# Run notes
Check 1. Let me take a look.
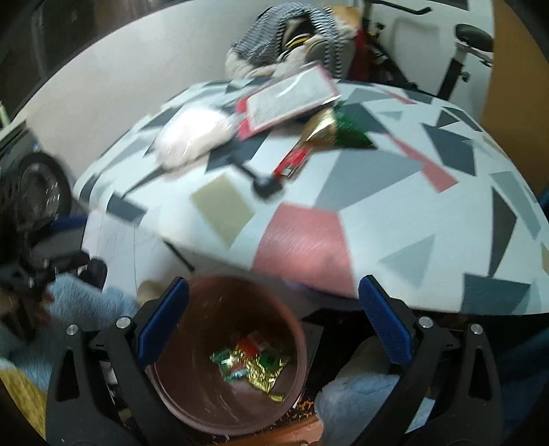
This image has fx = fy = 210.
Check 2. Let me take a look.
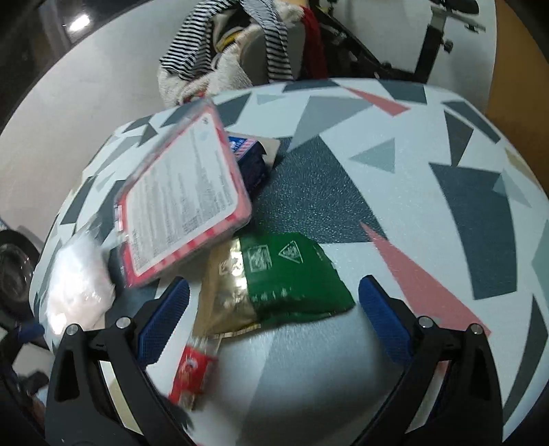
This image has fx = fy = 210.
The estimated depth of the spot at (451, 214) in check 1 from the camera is 0.157 m.
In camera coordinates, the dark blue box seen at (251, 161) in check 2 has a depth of 0.174 m.
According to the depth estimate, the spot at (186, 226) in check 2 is 0.129 m from the camera.
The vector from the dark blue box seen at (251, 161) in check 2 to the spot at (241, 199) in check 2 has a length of 0.074 m.
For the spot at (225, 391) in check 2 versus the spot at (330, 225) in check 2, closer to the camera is the spot at (225, 391) in check 2.
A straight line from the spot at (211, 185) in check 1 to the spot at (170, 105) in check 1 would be 0.489 m long.
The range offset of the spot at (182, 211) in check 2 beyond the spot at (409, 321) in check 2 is 0.067 m.
